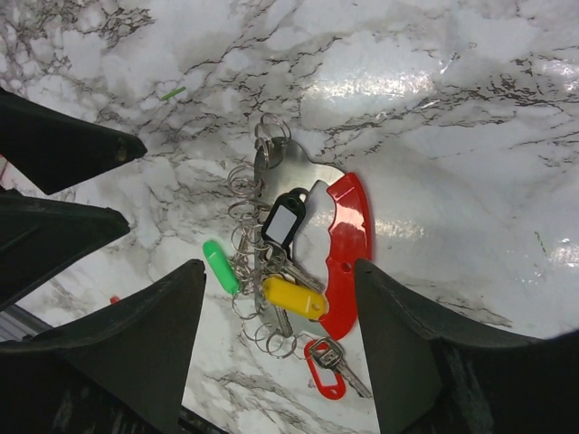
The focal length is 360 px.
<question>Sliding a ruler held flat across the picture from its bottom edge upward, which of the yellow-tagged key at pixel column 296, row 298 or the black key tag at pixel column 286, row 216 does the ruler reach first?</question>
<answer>The yellow-tagged key</answer>
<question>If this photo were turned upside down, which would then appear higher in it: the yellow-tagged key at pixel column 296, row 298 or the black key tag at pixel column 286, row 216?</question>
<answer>The yellow-tagged key</answer>
